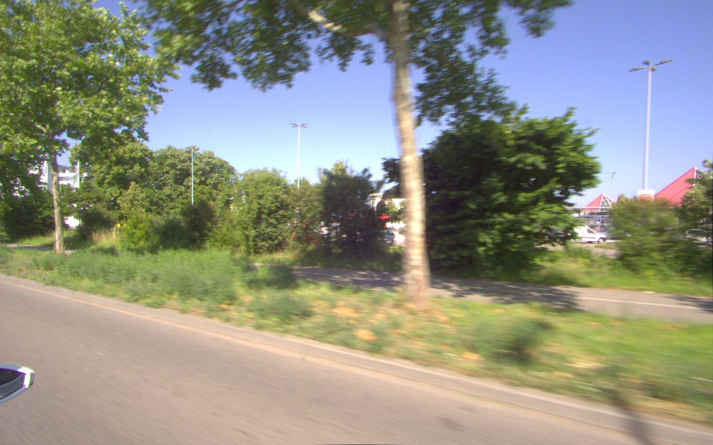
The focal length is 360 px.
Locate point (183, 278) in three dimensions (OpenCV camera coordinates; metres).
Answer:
(-3.42, 0.93, 7.18)

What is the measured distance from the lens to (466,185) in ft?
37.3

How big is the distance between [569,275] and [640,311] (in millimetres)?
4215

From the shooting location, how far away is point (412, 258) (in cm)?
586

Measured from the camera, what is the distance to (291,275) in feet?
28.2

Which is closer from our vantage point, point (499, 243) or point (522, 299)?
point (522, 299)

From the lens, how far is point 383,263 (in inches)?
553

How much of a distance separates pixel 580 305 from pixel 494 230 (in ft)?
14.4

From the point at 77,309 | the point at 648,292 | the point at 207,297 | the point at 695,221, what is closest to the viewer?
the point at 207,297

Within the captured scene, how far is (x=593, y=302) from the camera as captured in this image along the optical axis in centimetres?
766

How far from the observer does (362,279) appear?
10966 millimetres

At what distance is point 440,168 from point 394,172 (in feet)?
6.05

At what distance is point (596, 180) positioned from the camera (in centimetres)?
1086

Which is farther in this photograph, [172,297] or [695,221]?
[695,221]

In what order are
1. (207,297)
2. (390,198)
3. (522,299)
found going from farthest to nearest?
(390,198) → (522,299) → (207,297)

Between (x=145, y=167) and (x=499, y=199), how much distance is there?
82.6m

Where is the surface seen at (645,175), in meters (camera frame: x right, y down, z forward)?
(19.87, -3.56, 25.07)

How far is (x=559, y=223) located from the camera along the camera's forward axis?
10632mm

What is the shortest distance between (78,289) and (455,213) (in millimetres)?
10526

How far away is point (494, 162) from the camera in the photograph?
38.4 ft

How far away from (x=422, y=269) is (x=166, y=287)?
521 centimetres

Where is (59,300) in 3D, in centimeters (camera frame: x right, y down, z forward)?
(-636, 146, 779)

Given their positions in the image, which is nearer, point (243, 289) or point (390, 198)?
point (243, 289)
